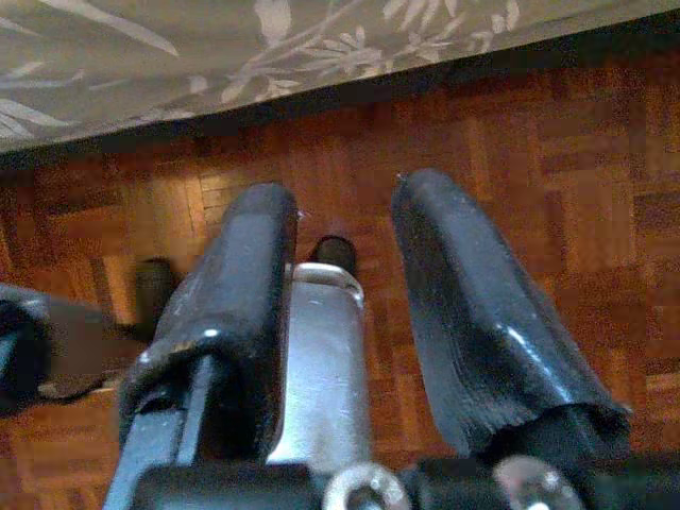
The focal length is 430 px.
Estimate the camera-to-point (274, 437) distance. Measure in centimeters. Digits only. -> 7.1
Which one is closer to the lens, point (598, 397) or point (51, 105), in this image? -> point (598, 397)
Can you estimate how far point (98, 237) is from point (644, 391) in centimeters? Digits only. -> 93.2
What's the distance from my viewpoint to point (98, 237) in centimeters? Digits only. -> 69.9
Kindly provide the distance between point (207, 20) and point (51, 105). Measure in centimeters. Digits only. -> 17.4
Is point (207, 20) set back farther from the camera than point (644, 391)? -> no
